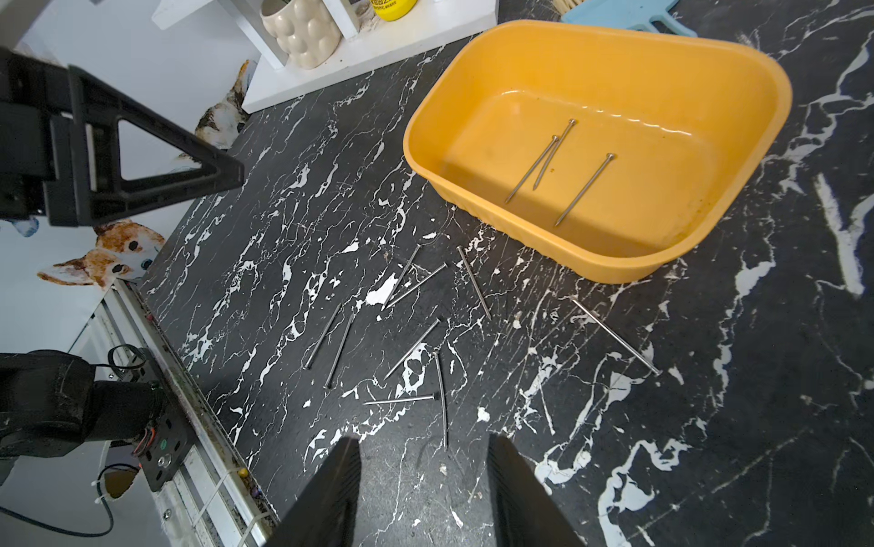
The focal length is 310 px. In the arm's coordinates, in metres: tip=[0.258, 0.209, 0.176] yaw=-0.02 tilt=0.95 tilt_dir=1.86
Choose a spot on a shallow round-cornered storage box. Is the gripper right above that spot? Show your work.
Shallow round-cornered storage box: at (678, 103)
Going straight down, the gripper lands at: (509, 438)
Gap right in the image ≈ 0.158 m
Gap up in the image ≈ 0.222 m
Image right, in the arm's axes = (cos(yaw), sin(yaw)) = (cos(-0.02), sin(-0.02)) = (1.000, -0.020)
Image up, in the arm's axes = (-sin(yaw), cos(yaw)) = (0.020, 1.000)
Move = gap right * image right + gap up * image up = 0.158 * (1.000, -0.020) + 0.222 * (0.020, 1.000) = (0.162, 0.219) m
New position = tip + move = (0.258, 0.209) + (0.162, 0.219) = (0.420, 0.428) m
Distance to move = sqrt(0.162^2 + 0.219^2) = 0.272 m
Lined up (within 0.02 m)? 0.272 >= 0.02, so no
